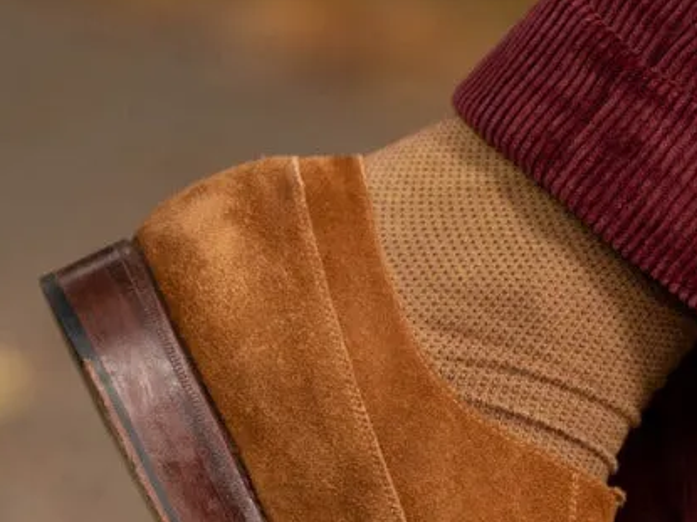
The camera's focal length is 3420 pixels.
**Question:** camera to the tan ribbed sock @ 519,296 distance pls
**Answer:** 86.5 centimeters.

